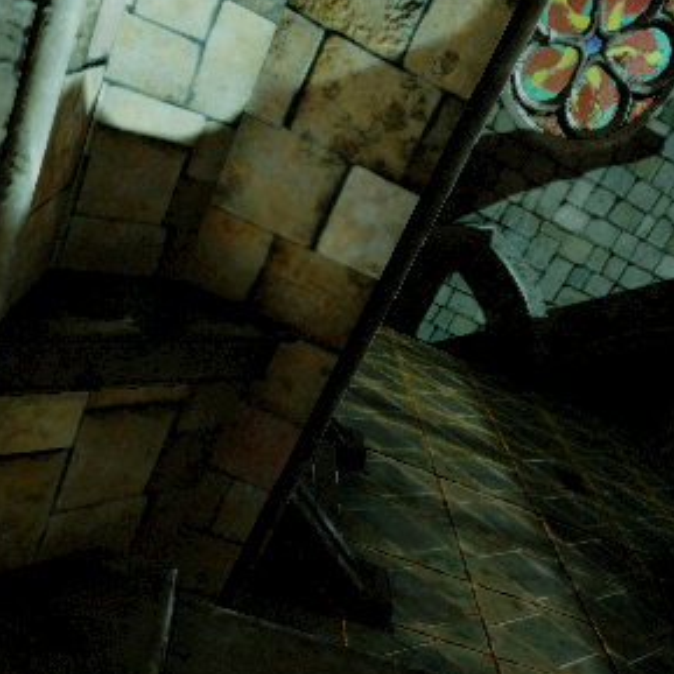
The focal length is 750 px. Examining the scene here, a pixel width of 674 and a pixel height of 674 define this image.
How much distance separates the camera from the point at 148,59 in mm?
2849

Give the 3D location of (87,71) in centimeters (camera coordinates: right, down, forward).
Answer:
(-77, -79, 247)

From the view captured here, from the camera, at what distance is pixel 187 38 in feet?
9.58

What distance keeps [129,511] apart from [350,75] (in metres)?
2.24

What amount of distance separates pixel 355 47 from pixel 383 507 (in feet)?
16.3

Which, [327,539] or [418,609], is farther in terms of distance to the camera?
[418,609]

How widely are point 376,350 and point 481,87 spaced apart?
8260 millimetres

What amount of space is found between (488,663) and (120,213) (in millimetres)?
4614

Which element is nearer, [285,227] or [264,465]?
[285,227]

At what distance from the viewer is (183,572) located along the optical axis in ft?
12.3

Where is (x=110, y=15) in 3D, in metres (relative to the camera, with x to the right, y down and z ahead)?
(-0.70, -0.97, 2.52)

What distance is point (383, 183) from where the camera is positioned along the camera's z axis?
341 cm

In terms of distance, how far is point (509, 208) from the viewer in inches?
484

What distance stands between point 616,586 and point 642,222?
671cm

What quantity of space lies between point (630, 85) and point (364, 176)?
9.92 meters

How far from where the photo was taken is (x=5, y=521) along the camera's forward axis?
305 centimetres

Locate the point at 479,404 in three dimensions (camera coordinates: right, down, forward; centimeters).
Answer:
(219, 110, 1136)

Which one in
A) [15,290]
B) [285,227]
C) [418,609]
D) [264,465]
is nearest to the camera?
[15,290]

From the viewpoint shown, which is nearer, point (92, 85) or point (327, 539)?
point (92, 85)

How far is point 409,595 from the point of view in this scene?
6096mm

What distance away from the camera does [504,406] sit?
1182 centimetres

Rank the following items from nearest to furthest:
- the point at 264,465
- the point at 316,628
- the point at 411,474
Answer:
the point at 264,465
the point at 316,628
the point at 411,474

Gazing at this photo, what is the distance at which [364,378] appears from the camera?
10159 millimetres
